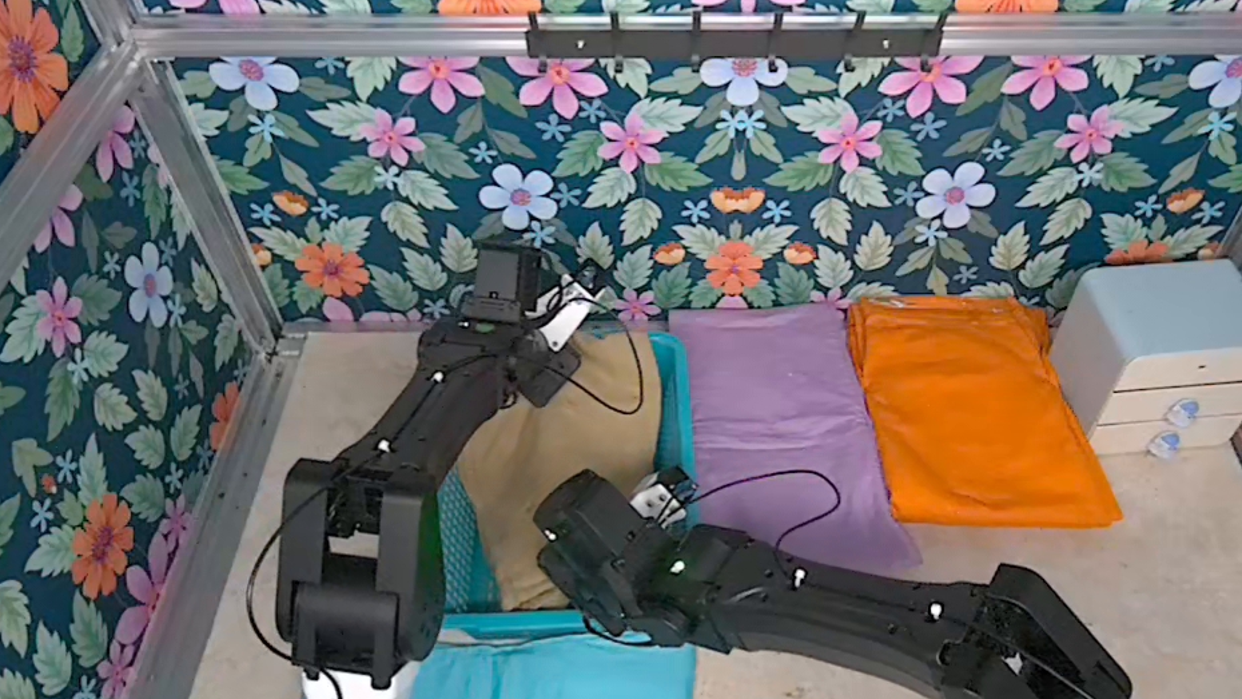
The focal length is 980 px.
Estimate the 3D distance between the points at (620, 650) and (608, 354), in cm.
30.9
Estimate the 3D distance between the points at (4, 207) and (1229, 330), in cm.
113.1
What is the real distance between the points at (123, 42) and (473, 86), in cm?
32.9
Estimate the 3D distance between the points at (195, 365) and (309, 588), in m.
0.629
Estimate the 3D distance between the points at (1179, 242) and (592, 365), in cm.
71.9
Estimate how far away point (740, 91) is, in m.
1.021
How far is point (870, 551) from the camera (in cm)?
102.0
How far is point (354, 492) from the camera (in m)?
0.636
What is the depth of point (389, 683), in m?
0.616
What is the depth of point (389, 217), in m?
1.142
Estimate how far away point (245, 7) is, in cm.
94.4
